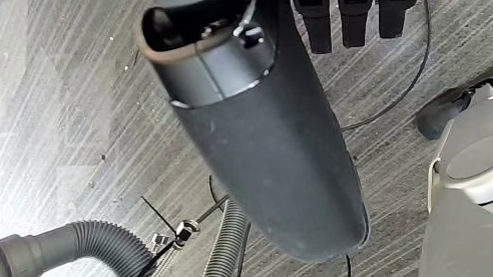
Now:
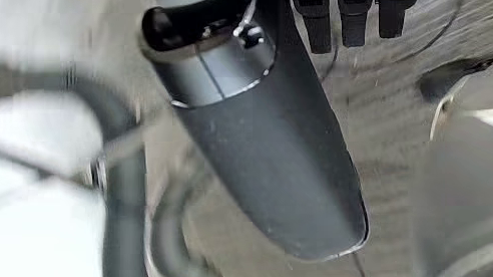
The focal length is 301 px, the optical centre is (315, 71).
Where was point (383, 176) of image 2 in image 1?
[410, 226]
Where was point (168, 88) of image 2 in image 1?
on the gripper
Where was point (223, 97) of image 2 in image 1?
on the gripper
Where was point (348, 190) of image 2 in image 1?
on the gripper
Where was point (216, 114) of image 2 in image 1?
on the gripper
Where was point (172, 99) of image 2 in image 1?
on the gripper
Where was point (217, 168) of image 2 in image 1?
on the gripper
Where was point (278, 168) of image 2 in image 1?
on the gripper
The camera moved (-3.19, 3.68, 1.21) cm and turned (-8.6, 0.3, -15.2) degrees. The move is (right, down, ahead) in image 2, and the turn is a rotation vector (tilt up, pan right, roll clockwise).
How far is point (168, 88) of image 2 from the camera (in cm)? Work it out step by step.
In image 1: it moves with the camera, so can't triangulate
Depth ≈ 6.6 cm
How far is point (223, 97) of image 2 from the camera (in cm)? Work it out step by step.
In image 1: it moves with the camera, so can't triangulate
Depth ≈ 6.7 cm
